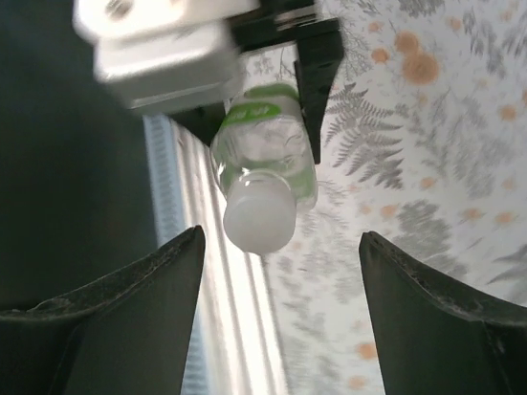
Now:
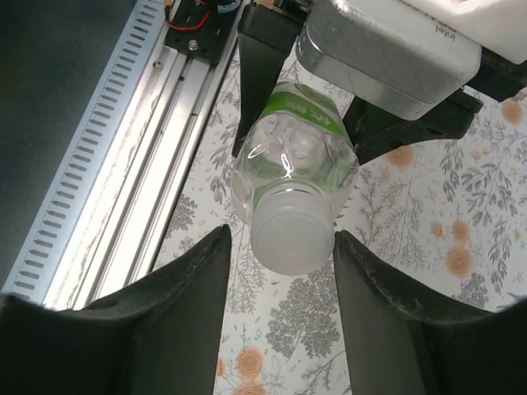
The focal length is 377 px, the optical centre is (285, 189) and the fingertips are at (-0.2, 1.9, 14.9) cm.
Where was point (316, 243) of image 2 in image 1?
[277, 219]
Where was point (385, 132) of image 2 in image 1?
[306, 88]
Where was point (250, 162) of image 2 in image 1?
[222, 181]
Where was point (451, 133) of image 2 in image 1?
[334, 57]
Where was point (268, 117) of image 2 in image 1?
[215, 144]
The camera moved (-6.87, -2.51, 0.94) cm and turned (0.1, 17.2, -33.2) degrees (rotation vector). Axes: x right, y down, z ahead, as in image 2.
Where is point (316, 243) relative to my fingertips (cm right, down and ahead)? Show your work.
In image 1: (277, 219)
Lens distortion: small
Corrected for the turn = (277, 219) rotated by (-0.1, -17.2, 33.2) degrees = (149, 178)
Parallax in x = 149 − 316 = -167 px
Pixels from centre = 149 − 285 = -136 px
Depth = (focal length × move right − pixels from centre × move ahead) ÷ parallax = (377 × (-6.87) − (-136) × 0.94) ÷ (-167) = (-2589.99 − (-127.84)) ÷ (-167) = -2462.15 ÷ (-167) = 14.7 cm
Right of the camera = (x − centre x) × depth ÷ focal length = (316 − 285) × 14.7 ÷ 377 = 1.2 cm
Down from the camera = (y − centre y) × depth ÷ focal length = (243 − 189) × 14.7 ÷ 377 = 2.1 cm
From the fingertips = (right, down, depth) − fingertips = (1.2, 2.1, 14.7) − (-0.2, 1.9, 14.9) = (1.4, 0.2, -0.2) cm
Would the fingertips close on that exact spot? yes
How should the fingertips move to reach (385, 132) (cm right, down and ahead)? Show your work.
In image 1: (306, 88)
Lens distortion: small
Corrected for the turn = (306, 88) rotated by (-0.1, -17.2, 33.2) degrees = (250, 84)
Parallax in x = 250 − 385 = -135 px
Pixels from centre = 250 − 285 = -35 px
Depth = (focal length × move right − pixels from centre × move ahead) ÷ parallax = (377 × (-6.87) − (-35) × 0.94) ÷ (-135) = (-2589.99 − (-32.9)) ÷ (-135) = -2557.09 ÷ (-135) = 18.9 cm
Right of the camera = (x − centre x) × depth ÷ focal length = (385 − 285) × 18.9 ÷ 377 = 5.0 cm
Down from the camera = (y − centre y) × depth ÷ focal length = (132 − 189) × 18.9 ÷ 377 = -2.9 cm
From the fingertips = (right, down, depth) − fingertips = (5.0, -2.9, 18.9) − (-0.2, 1.9, 14.9) = (5.2, -4.8, 4.0) cm
Would the fingertips close on that exact spot? no
